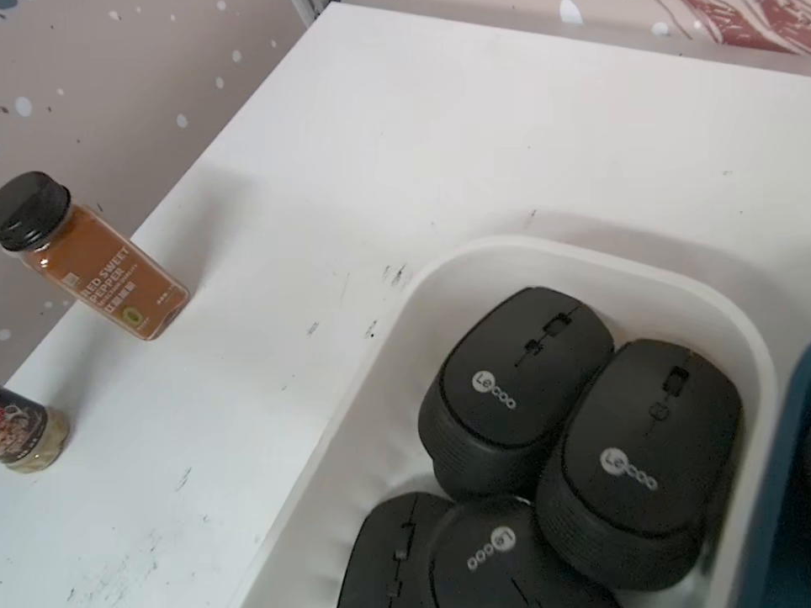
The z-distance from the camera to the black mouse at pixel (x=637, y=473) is 199 mm.
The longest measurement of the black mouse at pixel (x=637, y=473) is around 93 mm.
